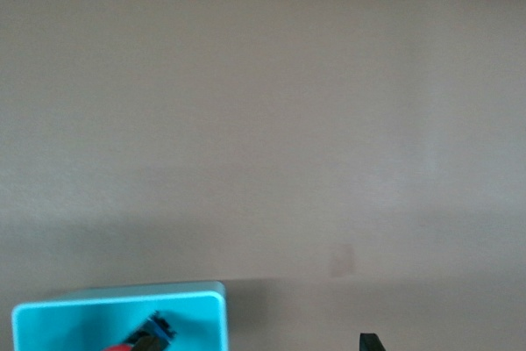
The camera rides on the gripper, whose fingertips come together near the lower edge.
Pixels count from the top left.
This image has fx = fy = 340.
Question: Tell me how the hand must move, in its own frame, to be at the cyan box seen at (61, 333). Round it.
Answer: 17cm to the left, 4cm down, 11cm forward

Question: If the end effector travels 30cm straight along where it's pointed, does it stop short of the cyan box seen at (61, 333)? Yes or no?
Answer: No

